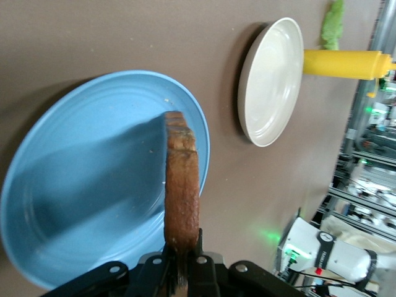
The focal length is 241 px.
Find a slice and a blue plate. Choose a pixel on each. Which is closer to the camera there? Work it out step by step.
Slice: pixel (182, 185), depth ≈ 12.9 cm
Blue plate: pixel (74, 185), depth ≈ 19.0 cm
Comparison: 12.9 < 19.0
Answer: slice
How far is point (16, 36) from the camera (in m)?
0.14
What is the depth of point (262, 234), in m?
0.63
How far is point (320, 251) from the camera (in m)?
0.79
